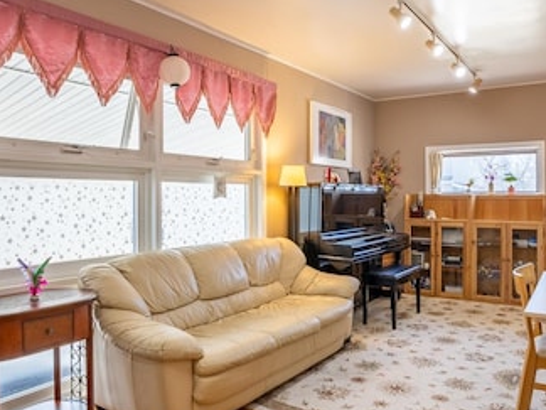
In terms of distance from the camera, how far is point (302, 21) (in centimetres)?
353

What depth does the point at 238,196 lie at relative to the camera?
13.8 feet

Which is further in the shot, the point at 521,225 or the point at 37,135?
the point at 521,225

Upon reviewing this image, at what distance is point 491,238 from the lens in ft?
17.8

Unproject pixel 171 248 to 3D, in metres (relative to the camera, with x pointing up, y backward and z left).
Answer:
(-0.30, -3.38, 0.71)

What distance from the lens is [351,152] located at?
5.80 metres

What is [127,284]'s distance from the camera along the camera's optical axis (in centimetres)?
281

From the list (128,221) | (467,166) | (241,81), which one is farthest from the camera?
(467,166)

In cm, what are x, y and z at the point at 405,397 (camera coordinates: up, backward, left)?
(-117, -290, -81)

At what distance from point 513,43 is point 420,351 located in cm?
273

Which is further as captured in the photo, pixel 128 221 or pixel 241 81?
pixel 241 81

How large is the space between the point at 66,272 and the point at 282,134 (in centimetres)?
241

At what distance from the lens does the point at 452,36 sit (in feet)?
12.6

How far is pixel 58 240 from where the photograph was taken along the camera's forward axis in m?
2.90

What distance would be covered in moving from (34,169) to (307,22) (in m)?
2.15

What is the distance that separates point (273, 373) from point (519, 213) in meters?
3.83

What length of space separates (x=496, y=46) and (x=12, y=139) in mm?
3846

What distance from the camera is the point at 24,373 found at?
9.08 feet

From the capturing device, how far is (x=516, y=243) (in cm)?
532

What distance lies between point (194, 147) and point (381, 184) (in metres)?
3.18

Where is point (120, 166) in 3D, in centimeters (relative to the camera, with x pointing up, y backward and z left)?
(26, -319, 100)

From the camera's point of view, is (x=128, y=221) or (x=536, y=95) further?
(x=536, y=95)

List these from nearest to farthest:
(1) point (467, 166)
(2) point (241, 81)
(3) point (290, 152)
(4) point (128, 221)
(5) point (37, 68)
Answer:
(5) point (37, 68)
(4) point (128, 221)
(2) point (241, 81)
(3) point (290, 152)
(1) point (467, 166)
